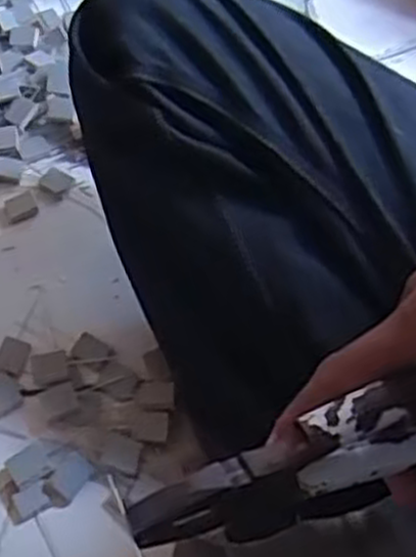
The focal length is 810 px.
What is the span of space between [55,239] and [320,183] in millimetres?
249

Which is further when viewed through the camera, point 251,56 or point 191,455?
point 191,455

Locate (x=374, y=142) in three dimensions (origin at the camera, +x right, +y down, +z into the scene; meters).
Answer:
(0.090, -0.074, 0.452)

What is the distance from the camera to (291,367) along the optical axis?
465 mm

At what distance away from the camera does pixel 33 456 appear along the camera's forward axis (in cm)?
53.0

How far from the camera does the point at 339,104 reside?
45.7 cm

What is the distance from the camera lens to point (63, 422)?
1.779 ft

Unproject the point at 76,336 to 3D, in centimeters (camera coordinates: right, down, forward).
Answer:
(-9.2, 4.0, 57.2)

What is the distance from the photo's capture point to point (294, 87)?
1.496 ft

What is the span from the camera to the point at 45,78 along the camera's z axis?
667mm

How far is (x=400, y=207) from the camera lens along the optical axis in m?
0.447

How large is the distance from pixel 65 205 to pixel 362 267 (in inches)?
10.59

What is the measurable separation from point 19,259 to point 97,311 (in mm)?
75

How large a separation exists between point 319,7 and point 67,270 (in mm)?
352

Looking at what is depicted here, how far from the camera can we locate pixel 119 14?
452 mm

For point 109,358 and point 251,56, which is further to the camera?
point 109,358

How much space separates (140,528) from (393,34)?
1.851 ft

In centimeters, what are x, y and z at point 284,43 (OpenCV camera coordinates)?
(4.5, -13.6, 46.7)

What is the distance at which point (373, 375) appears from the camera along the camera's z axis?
0.335 m

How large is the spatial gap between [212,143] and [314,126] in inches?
2.23
